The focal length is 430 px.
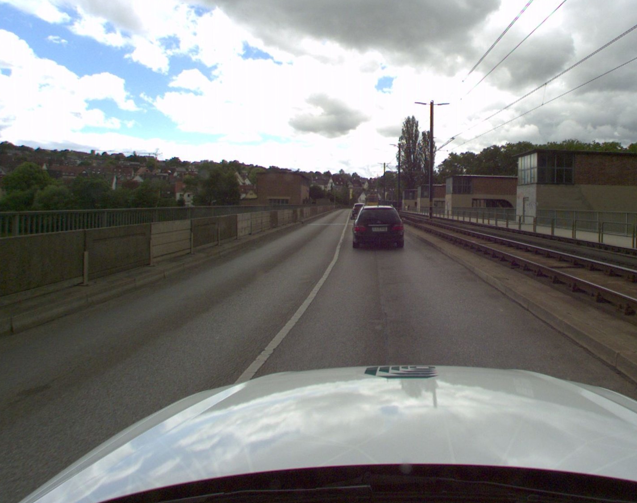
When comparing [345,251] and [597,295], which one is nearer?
[597,295]

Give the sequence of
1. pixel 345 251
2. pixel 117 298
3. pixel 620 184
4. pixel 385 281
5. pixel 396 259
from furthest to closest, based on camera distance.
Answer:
pixel 620 184, pixel 345 251, pixel 396 259, pixel 385 281, pixel 117 298

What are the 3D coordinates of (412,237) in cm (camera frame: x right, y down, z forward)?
(415, -59, 1846)

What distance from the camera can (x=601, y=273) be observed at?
8.15 m

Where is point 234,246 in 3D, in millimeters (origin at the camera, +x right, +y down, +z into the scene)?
(-2500, -202, 14328)

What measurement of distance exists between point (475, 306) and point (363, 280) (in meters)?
2.80

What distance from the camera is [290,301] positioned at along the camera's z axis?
7155 mm

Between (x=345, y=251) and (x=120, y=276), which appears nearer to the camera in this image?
(x=120, y=276)

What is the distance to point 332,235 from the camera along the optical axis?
20.2 metres

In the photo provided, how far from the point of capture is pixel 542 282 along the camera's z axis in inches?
296

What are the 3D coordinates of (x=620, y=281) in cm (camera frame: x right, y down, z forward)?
(561, 59, 729)

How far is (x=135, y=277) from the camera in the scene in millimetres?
8857

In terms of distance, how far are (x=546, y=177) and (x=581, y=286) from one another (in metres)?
26.0

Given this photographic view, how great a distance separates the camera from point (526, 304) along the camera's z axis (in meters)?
5.87

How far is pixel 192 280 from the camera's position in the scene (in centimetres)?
959

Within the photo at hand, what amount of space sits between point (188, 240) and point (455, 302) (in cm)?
773

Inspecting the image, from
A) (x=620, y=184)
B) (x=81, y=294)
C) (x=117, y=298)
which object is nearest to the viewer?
(x=81, y=294)

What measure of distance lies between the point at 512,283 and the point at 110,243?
23.7ft

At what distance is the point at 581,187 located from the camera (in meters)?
28.5

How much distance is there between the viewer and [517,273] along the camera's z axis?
864 centimetres

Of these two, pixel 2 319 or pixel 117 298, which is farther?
pixel 117 298

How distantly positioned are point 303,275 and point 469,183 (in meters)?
55.0

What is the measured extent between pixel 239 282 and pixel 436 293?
393 centimetres
